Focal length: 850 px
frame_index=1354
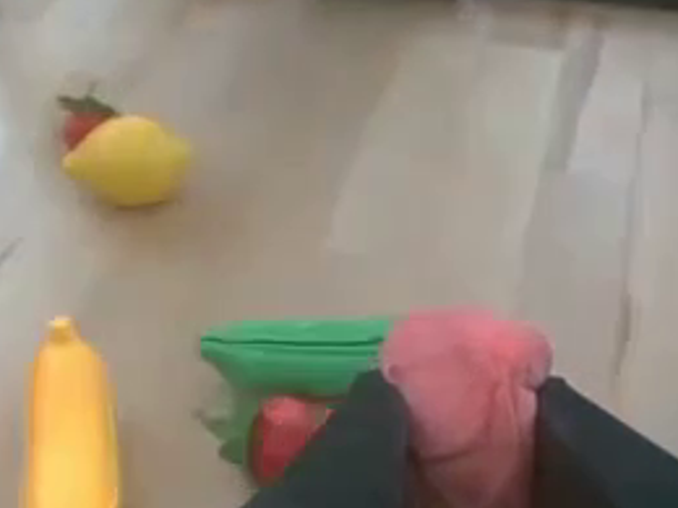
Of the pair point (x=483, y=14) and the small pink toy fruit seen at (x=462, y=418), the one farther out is point (x=483, y=14).
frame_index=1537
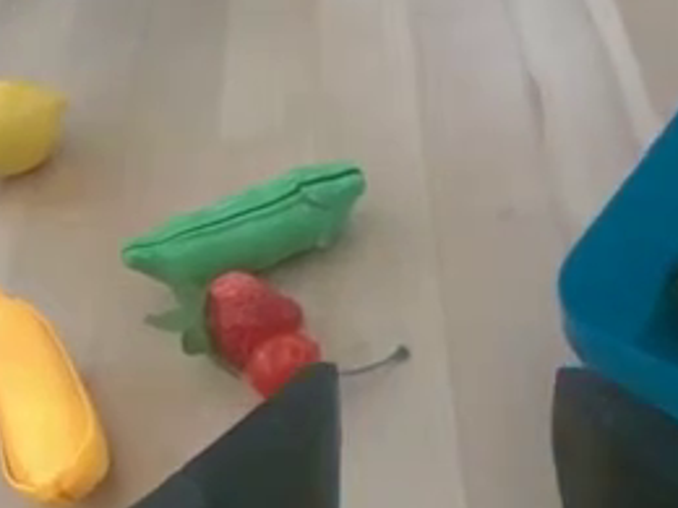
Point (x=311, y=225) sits 32 cm from the camera.
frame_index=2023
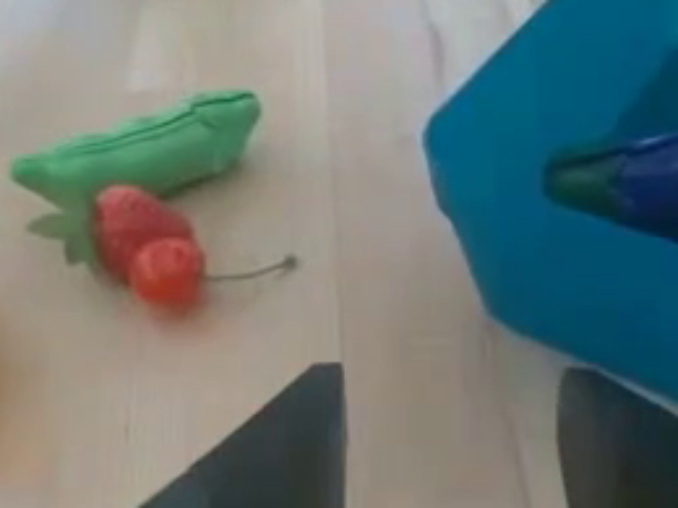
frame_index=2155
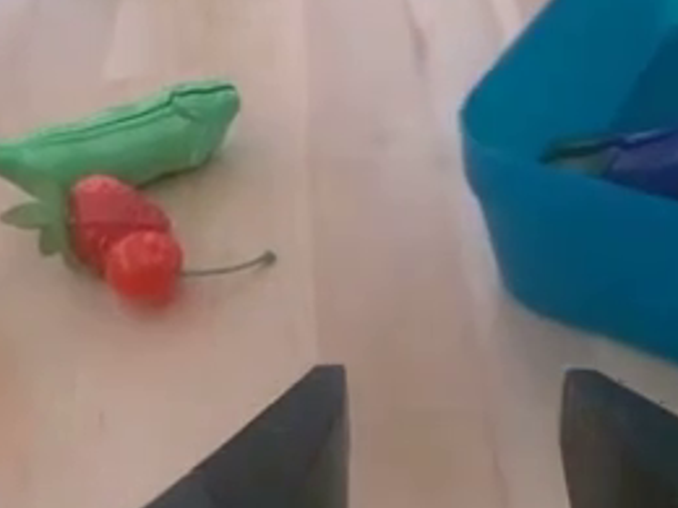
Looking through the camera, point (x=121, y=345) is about 28 cm away.
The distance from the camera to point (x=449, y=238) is 29 cm.
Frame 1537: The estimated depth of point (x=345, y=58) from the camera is 41 cm.
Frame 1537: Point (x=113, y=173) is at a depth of 40 cm.
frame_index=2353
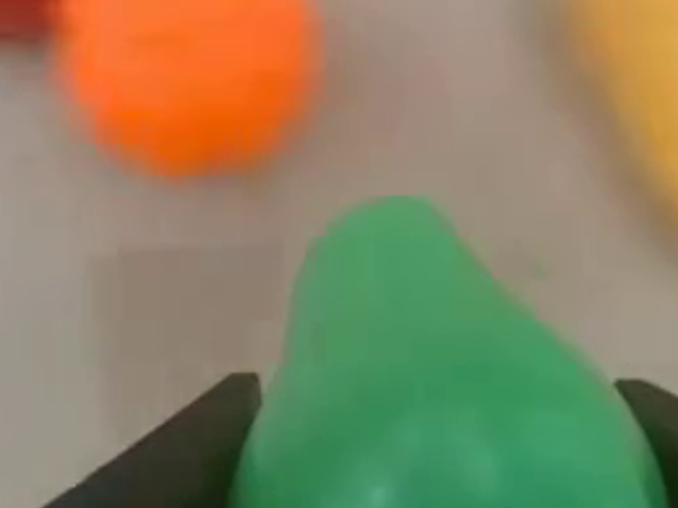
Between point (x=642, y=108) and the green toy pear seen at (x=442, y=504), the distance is 12 cm.
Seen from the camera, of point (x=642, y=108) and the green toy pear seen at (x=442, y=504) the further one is point (x=642, y=108).
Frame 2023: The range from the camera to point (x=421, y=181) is 32 cm.
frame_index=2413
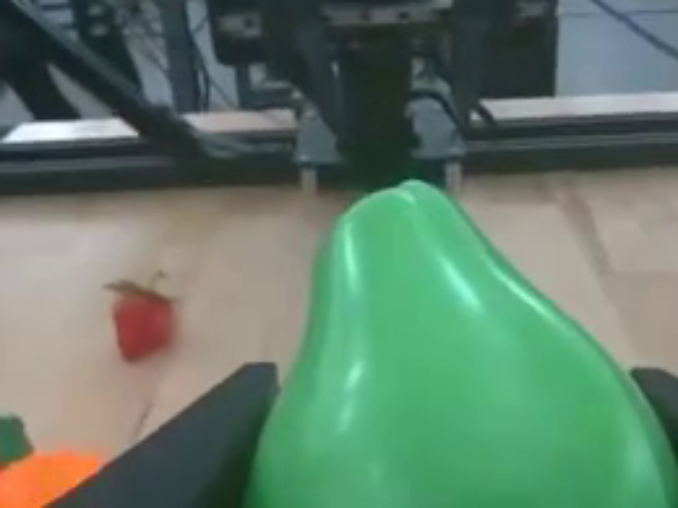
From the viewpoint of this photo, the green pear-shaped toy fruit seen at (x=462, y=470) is 7 cm away.
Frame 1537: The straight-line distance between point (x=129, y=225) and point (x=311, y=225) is 10 cm.
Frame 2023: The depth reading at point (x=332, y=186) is 33 cm.
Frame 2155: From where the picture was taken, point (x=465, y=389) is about 25 cm away.
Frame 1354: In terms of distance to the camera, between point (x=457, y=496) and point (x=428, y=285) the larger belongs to point (x=428, y=285).
